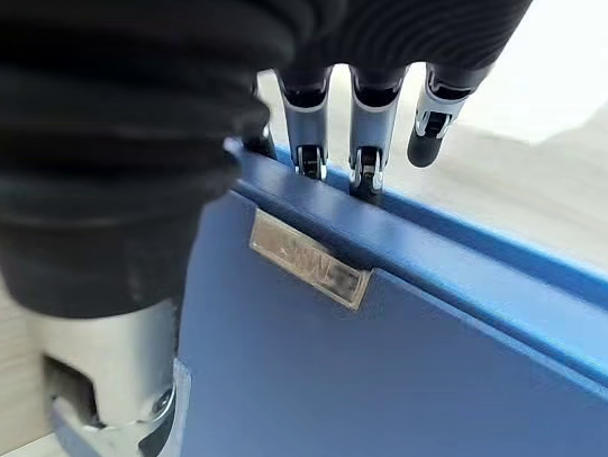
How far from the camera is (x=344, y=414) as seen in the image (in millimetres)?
112

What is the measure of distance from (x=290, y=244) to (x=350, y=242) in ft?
0.07

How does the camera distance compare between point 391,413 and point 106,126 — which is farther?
point 391,413

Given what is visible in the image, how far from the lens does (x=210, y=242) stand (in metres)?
0.14

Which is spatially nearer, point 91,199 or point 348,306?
point 91,199

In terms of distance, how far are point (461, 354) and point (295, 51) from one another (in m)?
0.08

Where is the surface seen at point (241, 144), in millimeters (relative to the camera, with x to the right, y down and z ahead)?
(-27, -36, 154)

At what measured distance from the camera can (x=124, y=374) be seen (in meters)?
0.07

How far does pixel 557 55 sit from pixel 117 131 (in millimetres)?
234

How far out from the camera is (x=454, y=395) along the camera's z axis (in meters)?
0.09

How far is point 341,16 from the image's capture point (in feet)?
0.21

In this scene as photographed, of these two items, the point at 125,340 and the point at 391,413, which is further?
the point at 391,413

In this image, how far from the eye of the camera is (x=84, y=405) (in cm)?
6.7

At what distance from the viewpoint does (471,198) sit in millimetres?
217

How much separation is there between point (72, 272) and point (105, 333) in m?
0.01

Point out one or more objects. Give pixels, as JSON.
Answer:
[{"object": "blue folder", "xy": [404, 388]}]

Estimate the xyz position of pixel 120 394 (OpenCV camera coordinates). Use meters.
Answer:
(-0.036, 0.032, 0.067)

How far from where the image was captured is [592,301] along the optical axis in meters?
0.13
